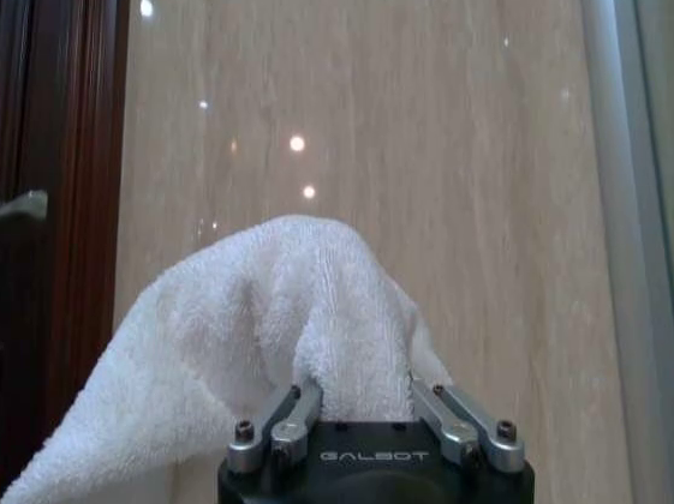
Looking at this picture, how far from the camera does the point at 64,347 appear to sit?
37.2 centimetres

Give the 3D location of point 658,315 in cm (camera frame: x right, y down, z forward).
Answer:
(31.1, 4.6, 36.9)

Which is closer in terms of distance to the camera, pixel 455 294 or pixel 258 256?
pixel 258 256

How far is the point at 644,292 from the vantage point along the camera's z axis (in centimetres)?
37.7

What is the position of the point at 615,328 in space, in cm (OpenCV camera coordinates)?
(28.9, 5.9, 39.7)

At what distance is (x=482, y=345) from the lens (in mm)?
396

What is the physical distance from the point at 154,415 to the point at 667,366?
0.438m

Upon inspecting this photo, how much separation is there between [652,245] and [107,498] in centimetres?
46.8

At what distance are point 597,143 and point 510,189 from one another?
0.349 feet

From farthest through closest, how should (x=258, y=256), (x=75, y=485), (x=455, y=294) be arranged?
(x=455, y=294) > (x=258, y=256) > (x=75, y=485)

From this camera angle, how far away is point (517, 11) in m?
0.446

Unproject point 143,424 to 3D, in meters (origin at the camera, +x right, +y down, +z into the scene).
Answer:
(-0.080, 0.054, 0.163)

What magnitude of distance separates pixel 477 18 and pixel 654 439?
37.2cm

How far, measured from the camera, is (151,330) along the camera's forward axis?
0.603 ft

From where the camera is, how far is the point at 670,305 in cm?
36.8

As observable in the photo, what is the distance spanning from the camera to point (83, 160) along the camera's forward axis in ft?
1.311

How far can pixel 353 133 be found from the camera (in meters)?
0.425

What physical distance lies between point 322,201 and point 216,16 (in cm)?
20.4

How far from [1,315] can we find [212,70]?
0.341m

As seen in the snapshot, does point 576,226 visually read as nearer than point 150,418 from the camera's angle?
No

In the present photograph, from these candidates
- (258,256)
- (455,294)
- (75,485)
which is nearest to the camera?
(75,485)

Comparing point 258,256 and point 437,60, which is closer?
point 258,256

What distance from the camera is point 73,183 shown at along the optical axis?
398mm
